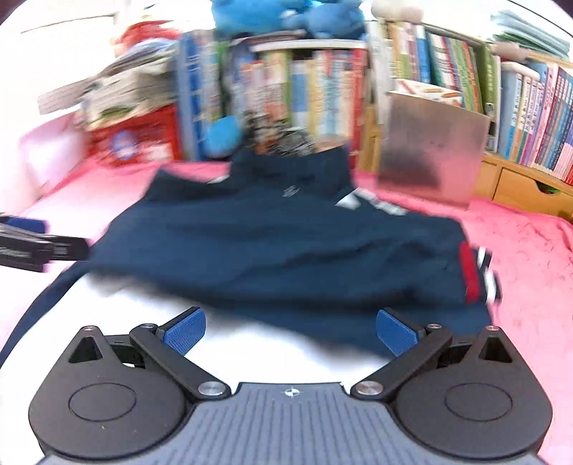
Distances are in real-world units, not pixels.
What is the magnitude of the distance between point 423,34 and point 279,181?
1.260ft

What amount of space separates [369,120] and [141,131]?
48.3cm

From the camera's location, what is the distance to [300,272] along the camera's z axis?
223mm

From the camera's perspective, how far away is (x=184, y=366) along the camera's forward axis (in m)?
0.06

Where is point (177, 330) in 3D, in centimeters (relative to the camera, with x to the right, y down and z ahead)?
(-4.4, 3.2, 9.4)

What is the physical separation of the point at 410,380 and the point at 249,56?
0.53 metres

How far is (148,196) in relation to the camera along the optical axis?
322 mm

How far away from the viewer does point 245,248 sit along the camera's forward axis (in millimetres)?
246

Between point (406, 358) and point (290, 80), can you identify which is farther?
point (290, 80)

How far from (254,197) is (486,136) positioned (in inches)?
13.90

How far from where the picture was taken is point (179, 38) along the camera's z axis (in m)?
0.37

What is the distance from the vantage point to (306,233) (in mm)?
265

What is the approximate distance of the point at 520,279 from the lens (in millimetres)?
239

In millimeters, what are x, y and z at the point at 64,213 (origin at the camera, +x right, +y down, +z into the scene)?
(-427, -62, 371)

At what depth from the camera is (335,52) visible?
1.221ft

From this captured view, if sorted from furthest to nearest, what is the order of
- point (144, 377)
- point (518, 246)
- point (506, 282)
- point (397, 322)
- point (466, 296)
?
point (518, 246), point (506, 282), point (466, 296), point (397, 322), point (144, 377)

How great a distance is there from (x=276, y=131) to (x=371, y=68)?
0.21 meters

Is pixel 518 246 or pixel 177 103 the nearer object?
pixel 518 246

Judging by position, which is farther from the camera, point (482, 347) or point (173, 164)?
point (173, 164)

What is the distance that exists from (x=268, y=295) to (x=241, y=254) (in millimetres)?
58

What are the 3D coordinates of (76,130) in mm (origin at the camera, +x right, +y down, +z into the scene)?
(-599, -323, 517)

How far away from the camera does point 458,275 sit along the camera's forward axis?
205 mm

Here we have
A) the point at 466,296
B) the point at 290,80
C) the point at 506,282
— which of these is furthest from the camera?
the point at 290,80
